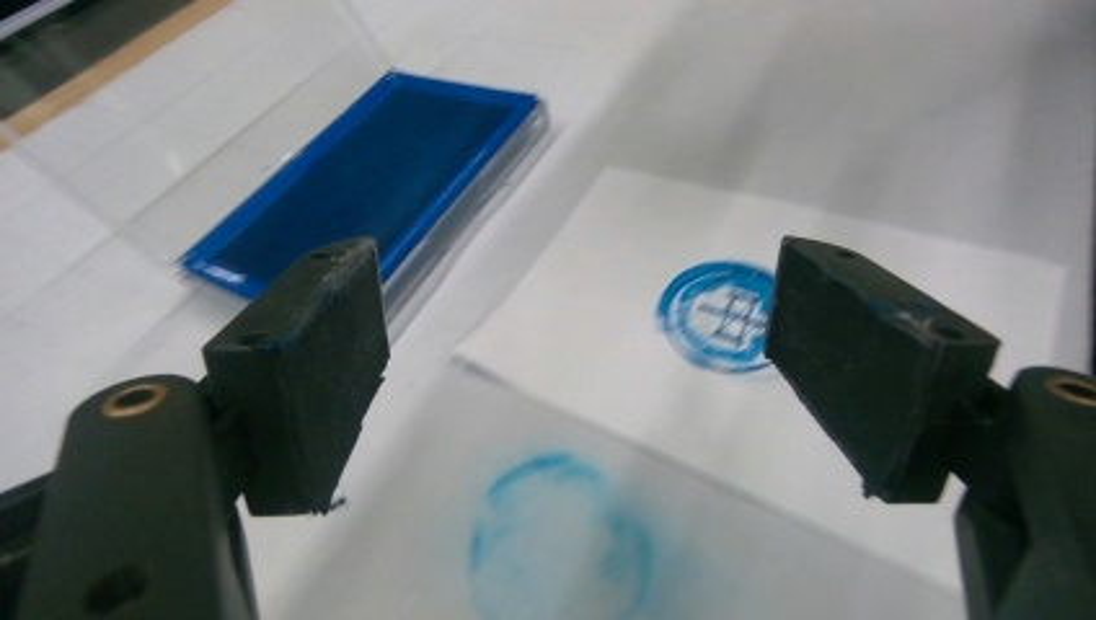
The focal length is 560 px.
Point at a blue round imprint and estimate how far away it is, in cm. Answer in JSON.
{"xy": [562, 543], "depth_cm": 14.3}
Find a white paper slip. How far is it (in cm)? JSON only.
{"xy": [572, 342], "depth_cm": 17.9}
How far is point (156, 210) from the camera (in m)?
0.262
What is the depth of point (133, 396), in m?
0.071
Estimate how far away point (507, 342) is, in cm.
18.2
